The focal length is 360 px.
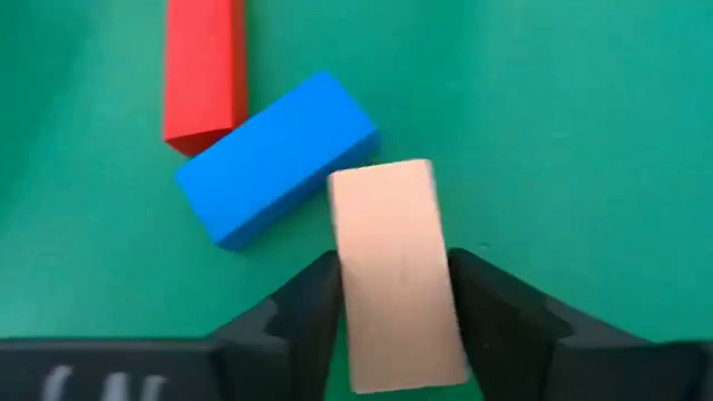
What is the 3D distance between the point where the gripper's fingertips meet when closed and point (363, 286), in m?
0.015

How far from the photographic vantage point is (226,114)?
0.112m

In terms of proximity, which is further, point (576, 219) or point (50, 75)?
point (50, 75)

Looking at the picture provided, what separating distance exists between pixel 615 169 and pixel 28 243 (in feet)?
0.645

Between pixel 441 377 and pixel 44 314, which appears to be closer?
pixel 441 377

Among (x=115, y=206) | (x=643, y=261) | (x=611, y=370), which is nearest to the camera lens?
(x=611, y=370)

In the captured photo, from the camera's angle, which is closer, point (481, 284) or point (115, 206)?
point (481, 284)

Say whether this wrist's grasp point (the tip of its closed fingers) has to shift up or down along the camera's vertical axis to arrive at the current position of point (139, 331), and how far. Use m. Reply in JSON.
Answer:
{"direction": "down", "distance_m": 0.022}

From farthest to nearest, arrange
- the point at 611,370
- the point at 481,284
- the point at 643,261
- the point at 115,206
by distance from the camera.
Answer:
1. the point at 115,206
2. the point at 643,261
3. the point at 481,284
4. the point at 611,370

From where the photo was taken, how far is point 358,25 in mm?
132

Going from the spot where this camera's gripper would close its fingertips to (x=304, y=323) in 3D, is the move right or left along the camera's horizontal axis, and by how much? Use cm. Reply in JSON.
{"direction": "left", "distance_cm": 2.0}

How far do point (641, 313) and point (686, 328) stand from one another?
0.012m

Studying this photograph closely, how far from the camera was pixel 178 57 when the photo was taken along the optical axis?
0.118 meters

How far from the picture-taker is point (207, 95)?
114 mm

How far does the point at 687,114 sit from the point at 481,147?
0.066 metres

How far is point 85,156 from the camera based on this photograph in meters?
0.130

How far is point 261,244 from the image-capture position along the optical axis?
11.7 cm

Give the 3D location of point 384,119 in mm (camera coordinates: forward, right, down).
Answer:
(122, 9, -28)

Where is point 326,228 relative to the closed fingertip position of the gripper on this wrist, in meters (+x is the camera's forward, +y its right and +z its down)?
(0.006, -0.021, -0.010)

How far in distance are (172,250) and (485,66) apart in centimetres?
12.3

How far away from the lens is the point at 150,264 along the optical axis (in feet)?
0.389

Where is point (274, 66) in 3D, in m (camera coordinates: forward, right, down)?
(0.131, -0.031, -0.050)

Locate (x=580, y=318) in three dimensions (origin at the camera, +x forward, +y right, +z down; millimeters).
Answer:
(64, 40, 21)

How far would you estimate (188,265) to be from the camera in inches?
4.62

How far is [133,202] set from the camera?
0.407 ft

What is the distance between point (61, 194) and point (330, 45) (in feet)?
0.362

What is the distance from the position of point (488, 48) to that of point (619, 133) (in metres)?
0.051
